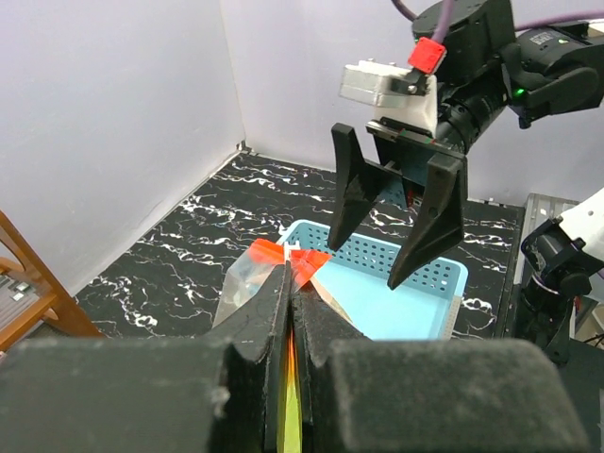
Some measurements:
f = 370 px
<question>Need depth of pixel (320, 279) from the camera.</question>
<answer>0.663 meters.</answer>
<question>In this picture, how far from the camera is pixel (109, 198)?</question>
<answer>0.753 meters.</answer>
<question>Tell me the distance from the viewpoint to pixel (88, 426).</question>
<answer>0.029 meters.</answer>
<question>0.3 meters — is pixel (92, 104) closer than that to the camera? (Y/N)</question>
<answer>N.</answer>
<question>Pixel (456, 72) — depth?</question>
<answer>0.301 meters.</answer>
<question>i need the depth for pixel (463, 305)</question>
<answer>0.595 meters.</answer>
